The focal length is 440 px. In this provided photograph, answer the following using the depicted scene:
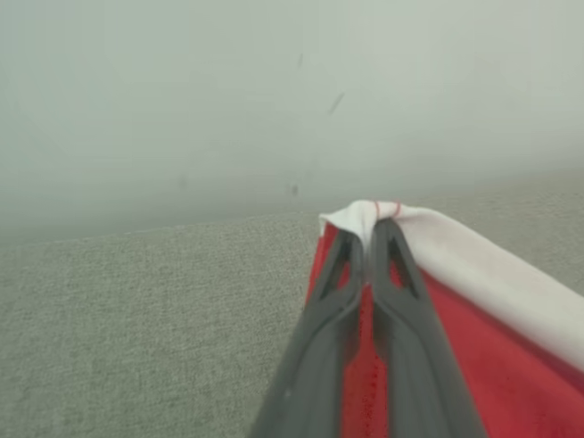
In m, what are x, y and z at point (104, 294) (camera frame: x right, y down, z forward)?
(-0.071, 0.029, 0.176)

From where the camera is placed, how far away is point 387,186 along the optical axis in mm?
425

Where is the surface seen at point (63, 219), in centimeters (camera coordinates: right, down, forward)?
(-17.5, 0.0, 36.2)

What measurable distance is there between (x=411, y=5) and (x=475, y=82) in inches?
3.96

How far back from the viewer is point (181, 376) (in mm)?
149

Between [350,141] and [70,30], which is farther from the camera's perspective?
[350,141]

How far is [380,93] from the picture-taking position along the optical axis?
14.00 inches

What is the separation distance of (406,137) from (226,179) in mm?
165

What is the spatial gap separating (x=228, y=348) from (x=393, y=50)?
10.65 inches

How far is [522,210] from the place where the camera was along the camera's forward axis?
24.6cm

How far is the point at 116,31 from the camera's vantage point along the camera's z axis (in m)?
0.285

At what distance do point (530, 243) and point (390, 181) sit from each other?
211mm

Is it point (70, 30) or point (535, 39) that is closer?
point (70, 30)

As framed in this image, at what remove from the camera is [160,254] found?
0.646 ft

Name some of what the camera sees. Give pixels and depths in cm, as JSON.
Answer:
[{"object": "pale wall", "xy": [236, 42], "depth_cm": 30.5}]

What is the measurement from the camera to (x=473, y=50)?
349 mm

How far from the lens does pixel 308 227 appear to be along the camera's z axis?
220mm

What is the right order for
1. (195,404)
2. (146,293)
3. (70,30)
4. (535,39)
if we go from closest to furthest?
(195,404), (146,293), (70,30), (535,39)
